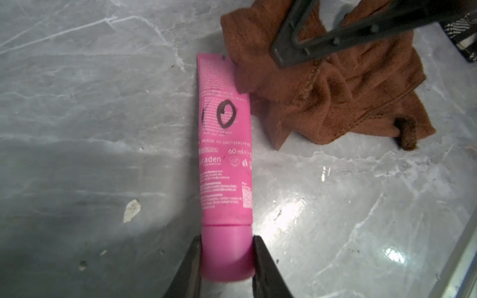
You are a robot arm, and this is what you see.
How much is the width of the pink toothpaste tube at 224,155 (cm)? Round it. 3 centimeters.
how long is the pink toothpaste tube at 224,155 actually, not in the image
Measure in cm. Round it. 13 centimeters.
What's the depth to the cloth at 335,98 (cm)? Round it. 15 centimeters.
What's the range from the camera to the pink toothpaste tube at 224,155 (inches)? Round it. 4 inches.
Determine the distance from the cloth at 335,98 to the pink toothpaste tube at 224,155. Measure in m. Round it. 0.11 meters.
